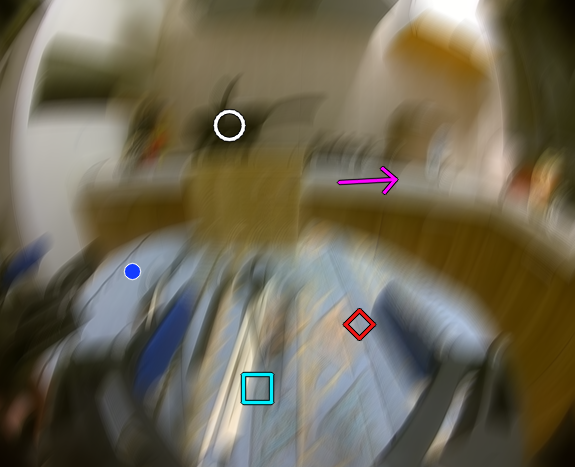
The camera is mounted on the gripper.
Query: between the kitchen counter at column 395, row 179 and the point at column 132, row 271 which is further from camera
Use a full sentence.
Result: Comparing how far the kitchen counter at column 395, row 179 and the point at column 132, row 271 are from the camera, the farther is the kitchen counter at column 395, row 179.
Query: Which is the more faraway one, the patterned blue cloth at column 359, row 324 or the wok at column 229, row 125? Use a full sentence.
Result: Of the patterned blue cloth at column 359, row 324 and the wok at column 229, row 125, the one with the larger depth is the wok.
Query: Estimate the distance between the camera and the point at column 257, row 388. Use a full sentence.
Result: The point at column 257, row 388 lies at roughly 15.4 centimetres from the camera.
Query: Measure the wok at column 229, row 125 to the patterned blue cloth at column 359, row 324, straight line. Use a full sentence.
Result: The real-world distance between the wok at column 229, row 125 and the patterned blue cloth at column 359, row 324 is approximately 68.2 centimetres.
